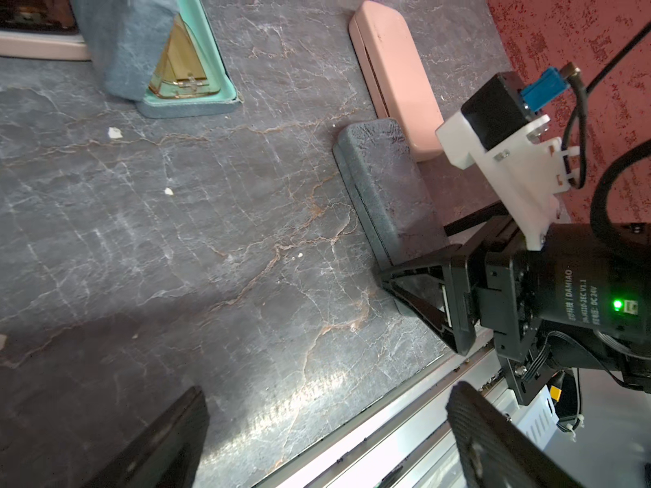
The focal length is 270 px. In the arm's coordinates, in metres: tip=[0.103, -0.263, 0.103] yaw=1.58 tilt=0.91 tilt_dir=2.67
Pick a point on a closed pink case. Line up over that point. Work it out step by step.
Closed pink case: pixel (393, 72)
Spot straight below the gripper: (251, 369)
Gap right in the picture ≈ 0.112 m
Gap up in the picture ≈ 0.257 m
Picture right, in the arm's axes = (cos(yaw), sin(yaw)) = (cos(1.58), sin(1.58)) = (-0.009, 1.000)
Picture up, in the arm's axes = (-sin(yaw), cos(yaw)) = (-1.000, -0.009)
Move = gap right × picture right + gap up × picture up = 0.112 × (-0.009, 1.000) + 0.257 × (-1.000, -0.009) = (-0.258, 0.110) m
Goal = tip + move = (0.103, -0.263) + (-0.258, 0.110) = (-0.155, -0.153) m
Length of the move = √((-0.258)² + 0.110²) = 0.280 m
Lined up before moving (within 0.02 m)? 0.280 ≥ 0.02, so no
